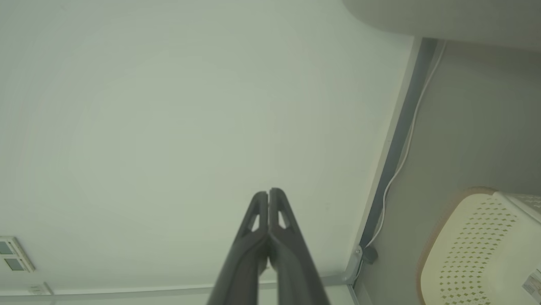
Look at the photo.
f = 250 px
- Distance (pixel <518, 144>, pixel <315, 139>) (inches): 18
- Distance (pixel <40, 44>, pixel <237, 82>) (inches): 18
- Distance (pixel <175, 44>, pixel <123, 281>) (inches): 36
